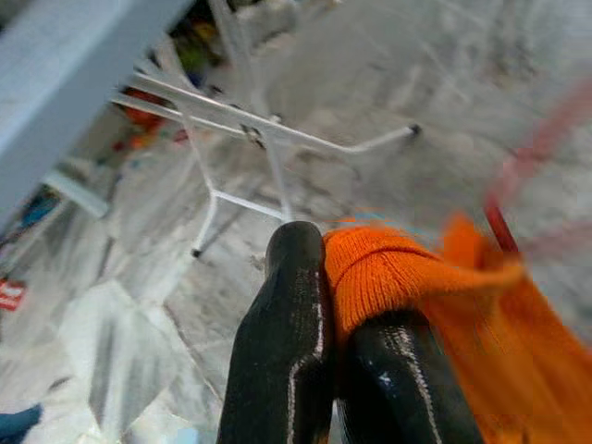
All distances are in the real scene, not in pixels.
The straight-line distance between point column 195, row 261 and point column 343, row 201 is 51.2cm.
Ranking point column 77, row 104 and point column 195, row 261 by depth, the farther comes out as point column 195, row 261.
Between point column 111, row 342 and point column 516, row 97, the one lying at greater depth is point column 111, row 342.
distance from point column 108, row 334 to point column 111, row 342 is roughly 4.2cm
